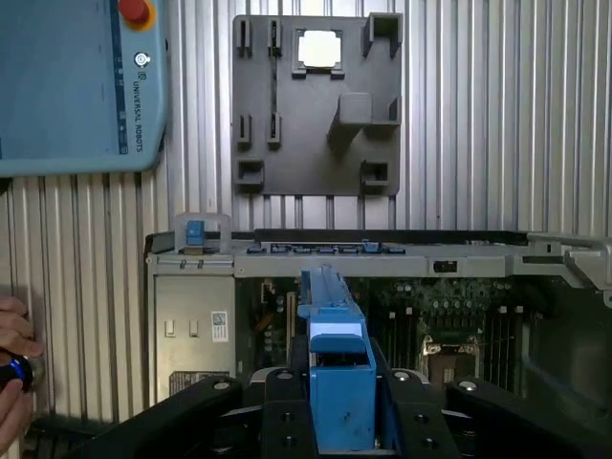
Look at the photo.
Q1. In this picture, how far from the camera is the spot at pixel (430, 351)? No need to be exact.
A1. The camera is 0.46m from the spot at pixel (430, 351).

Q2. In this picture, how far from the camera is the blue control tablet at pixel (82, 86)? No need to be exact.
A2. The camera is 0.43m from the blue control tablet at pixel (82, 86).

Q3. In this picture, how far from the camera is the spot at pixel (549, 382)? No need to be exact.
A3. The camera is 0.42m from the spot at pixel (549, 382).

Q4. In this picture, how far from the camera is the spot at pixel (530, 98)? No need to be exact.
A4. The camera is 0.47m from the spot at pixel (530, 98).

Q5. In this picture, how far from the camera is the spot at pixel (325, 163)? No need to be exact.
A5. The camera is 0.47m from the spot at pixel (325, 163).

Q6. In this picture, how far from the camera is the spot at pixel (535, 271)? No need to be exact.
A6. The camera is 0.33m from the spot at pixel (535, 271).

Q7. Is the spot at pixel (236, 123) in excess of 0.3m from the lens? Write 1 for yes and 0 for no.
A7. 1

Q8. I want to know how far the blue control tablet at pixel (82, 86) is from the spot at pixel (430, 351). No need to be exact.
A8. Roughly 0.52m in a straight line.

